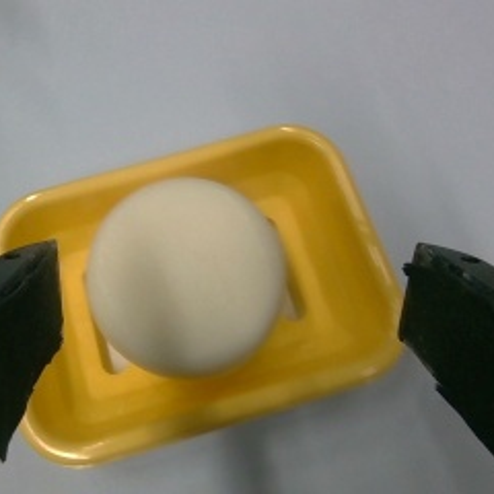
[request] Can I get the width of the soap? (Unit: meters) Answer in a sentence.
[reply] To grasp the soap, the gripper must open about 0.061 m.
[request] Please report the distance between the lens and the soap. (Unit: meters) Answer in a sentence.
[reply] The soap lies at roughly 0.136 m from the camera.
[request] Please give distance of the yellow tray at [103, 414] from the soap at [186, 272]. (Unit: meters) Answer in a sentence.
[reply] Taking depth into account, the yellow tray at [103, 414] and the soap at [186, 272] are 0.061 m apart.
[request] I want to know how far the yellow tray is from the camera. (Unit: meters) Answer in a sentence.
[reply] The camera sees the yellow tray at a depth of 0.156 m.
